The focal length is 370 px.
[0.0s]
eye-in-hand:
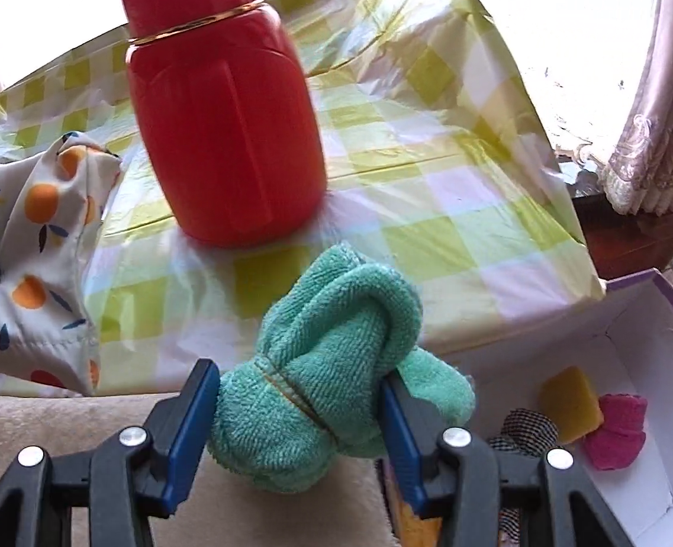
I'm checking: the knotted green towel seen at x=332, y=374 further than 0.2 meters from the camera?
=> no
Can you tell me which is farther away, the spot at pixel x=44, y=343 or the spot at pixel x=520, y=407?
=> the spot at pixel x=520, y=407
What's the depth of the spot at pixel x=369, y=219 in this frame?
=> ~0.281 meters
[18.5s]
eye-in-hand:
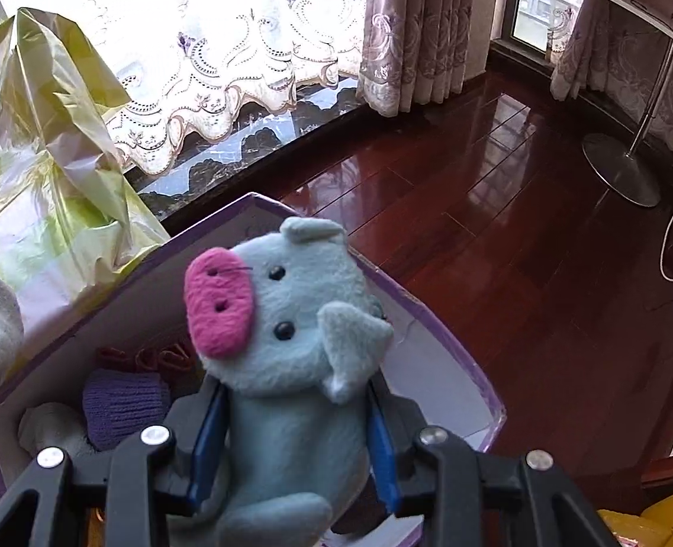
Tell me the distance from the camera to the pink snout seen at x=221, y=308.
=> ~0.100 meters
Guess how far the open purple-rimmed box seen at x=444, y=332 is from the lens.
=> ~0.209 meters
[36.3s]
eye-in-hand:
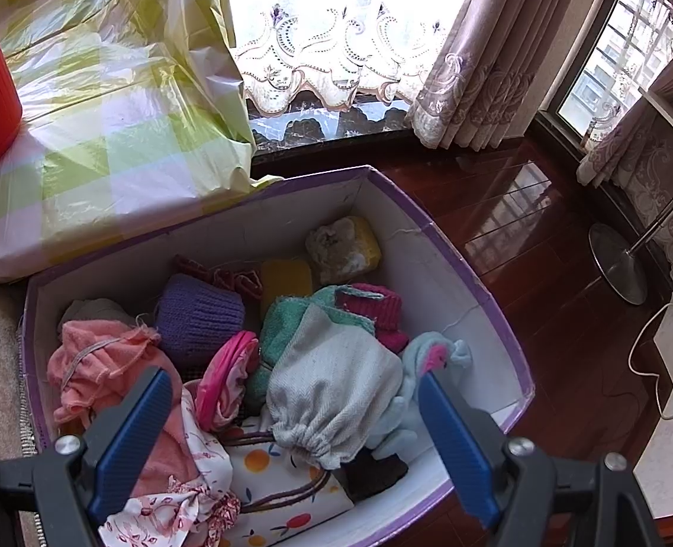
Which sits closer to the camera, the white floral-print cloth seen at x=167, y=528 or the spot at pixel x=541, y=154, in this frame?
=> the white floral-print cloth seen at x=167, y=528
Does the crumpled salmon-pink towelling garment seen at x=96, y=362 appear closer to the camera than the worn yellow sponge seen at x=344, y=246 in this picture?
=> yes
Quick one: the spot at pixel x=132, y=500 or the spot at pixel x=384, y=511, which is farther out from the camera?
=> the spot at pixel x=384, y=511
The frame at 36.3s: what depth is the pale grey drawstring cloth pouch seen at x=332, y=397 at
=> ~0.218 meters
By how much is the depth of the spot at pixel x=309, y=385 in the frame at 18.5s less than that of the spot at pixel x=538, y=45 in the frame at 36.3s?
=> 0.803 meters
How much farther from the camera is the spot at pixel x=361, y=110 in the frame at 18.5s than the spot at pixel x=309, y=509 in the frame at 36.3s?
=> 0.953 meters
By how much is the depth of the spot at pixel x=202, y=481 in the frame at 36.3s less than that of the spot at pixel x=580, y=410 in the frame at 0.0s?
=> 0.070 meters
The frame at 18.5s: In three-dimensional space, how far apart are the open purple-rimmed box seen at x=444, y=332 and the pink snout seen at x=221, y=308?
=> ~0.148 meters
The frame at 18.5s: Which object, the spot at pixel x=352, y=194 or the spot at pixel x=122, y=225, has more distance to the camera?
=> the spot at pixel x=352, y=194
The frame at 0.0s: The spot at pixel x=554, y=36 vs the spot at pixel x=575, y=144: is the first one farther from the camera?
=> no
